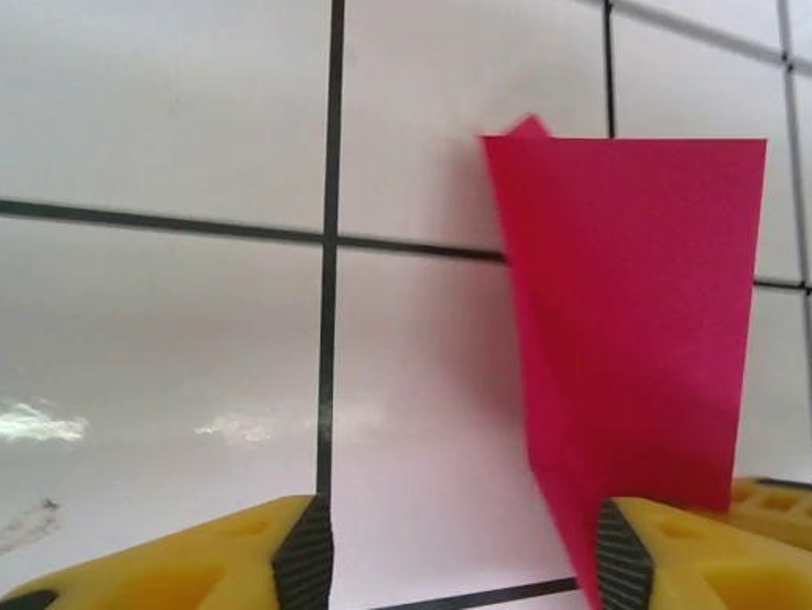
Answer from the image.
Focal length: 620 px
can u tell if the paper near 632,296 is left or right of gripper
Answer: Right
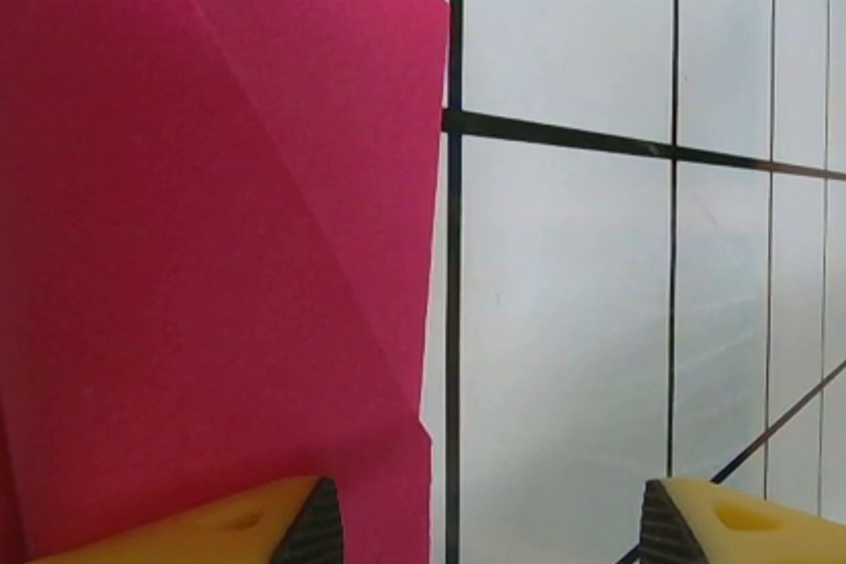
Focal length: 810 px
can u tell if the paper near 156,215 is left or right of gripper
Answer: Left
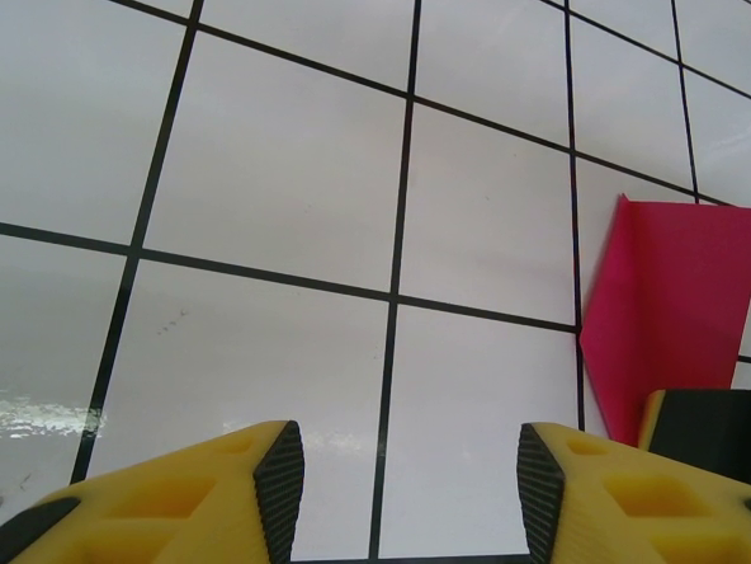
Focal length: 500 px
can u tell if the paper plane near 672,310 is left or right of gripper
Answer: Right
